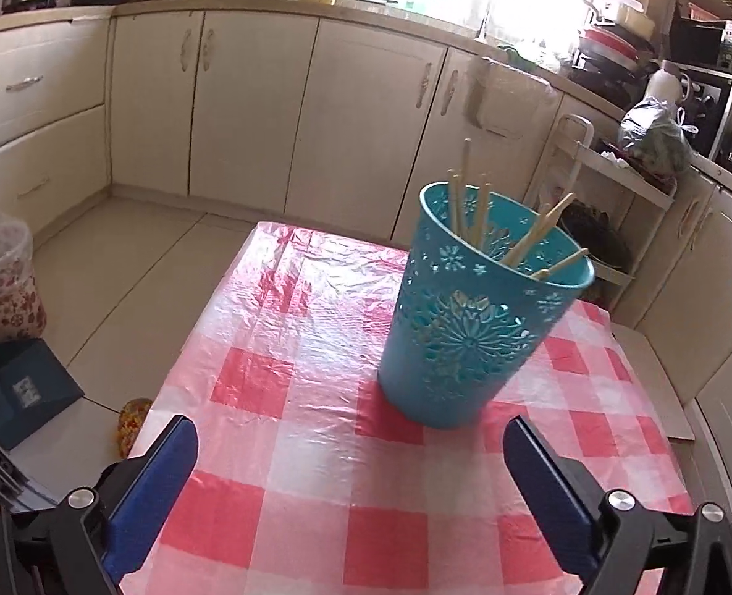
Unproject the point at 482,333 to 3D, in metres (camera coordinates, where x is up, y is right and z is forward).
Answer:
(-0.021, 0.069, 0.218)

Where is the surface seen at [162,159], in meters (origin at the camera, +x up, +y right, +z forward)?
(0.502, -0.719, 1.155)

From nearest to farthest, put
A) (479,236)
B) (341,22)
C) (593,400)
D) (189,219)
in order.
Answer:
(479,236)
(593,400)
(341,22)
(189,219)

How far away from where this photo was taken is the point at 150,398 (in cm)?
68.6

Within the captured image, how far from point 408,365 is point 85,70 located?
1364 millimetres

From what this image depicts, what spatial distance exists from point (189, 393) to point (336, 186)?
1027 mm

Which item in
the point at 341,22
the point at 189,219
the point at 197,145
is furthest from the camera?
the point at 189,219

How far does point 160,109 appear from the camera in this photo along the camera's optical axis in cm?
104.4

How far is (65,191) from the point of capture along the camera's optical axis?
96.7 centimetres

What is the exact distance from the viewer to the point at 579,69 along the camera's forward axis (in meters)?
1.151

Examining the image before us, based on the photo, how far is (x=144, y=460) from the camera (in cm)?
7.9

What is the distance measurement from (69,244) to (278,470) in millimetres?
1244

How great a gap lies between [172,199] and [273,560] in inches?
53.84

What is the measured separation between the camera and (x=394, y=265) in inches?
18.24

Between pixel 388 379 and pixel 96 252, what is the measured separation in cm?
114.9

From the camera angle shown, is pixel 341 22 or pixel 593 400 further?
pixel 341 22

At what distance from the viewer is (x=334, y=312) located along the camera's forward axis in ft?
1.210

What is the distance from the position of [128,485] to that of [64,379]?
32.44 inches

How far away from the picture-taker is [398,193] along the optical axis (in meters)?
1.174

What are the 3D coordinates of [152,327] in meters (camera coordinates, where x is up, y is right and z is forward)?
(-0.072, -0.532, 0.841)

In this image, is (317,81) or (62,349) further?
(317,81)

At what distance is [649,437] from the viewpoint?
1.063ft

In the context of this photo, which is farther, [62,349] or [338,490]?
[62,349]
